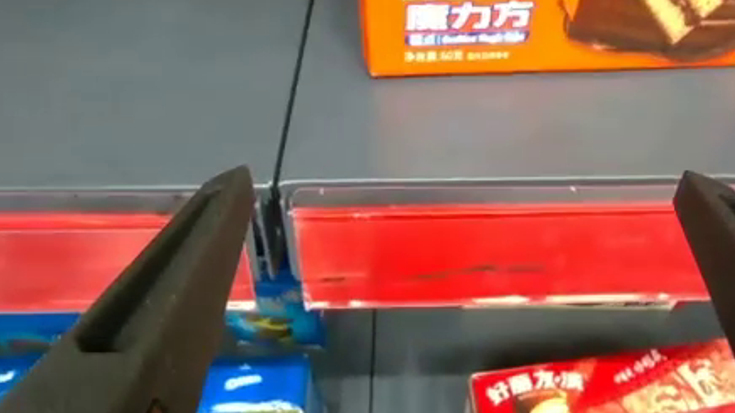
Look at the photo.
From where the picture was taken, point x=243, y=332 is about 539 mm away.
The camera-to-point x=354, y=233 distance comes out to 202 mm.
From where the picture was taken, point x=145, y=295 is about 89 mm away.
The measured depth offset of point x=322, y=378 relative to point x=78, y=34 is 306 mm.
